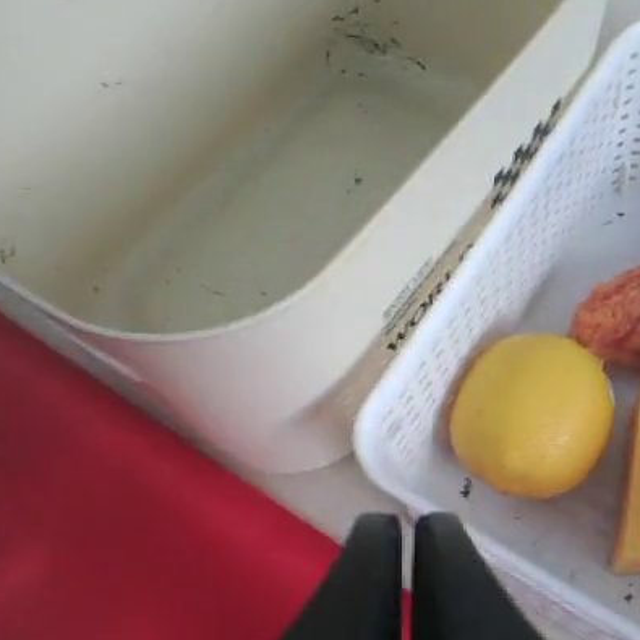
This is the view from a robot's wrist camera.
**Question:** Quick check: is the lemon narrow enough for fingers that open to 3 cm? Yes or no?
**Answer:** no

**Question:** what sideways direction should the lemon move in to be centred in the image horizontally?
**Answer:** left

